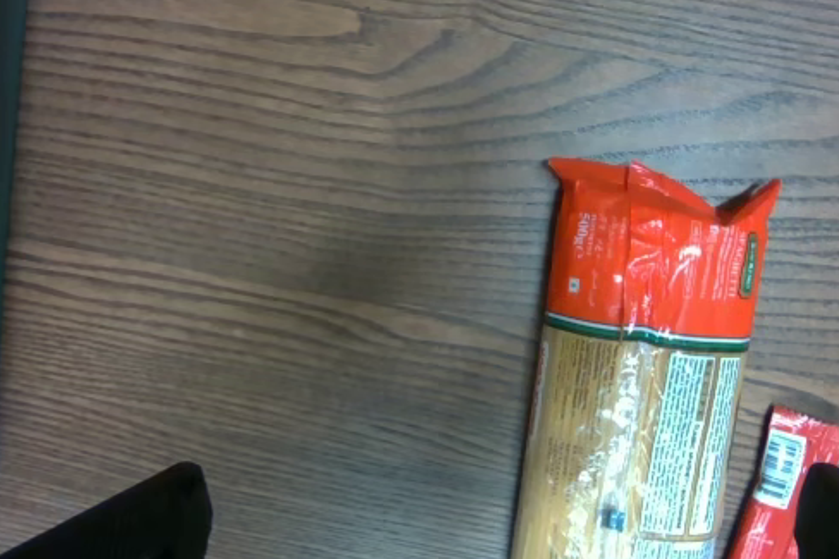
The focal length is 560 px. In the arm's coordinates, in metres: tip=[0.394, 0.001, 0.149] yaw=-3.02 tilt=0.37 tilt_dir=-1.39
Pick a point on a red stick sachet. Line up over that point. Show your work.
Red stick sachet: at (808, 442)
Spot straight below the gripper: (502, 342)
Offset right in the picture ≈ 0.135 m
Offset up in the picture ≈ -0.042 m
Picture right, in the arm's axes = (cos(yaw), sin(yaw)) = (cos(-3.02), sin(-3.02)) = (-0.993, -0.121)
Picture up, in the arm's axes = (-sin(yaw), cos(yaw)) = (0.121, -0.993)
Move = offset right · picture right + offset up · picture up = 0.135 · (-0.993, -0.121) + (-0.042) · (0.121, -0.993) = (-0.139, 0.025) m
Target = tip + move = (0.394, 0.001) + (-0.139, 0.025) = (0.255, 0.026) m
Distance to move = √((-0.139)² + 0.025²) = 0.141 m
Already lined up (within 0.02 m)? 0.141 ≥ 0.02, so no
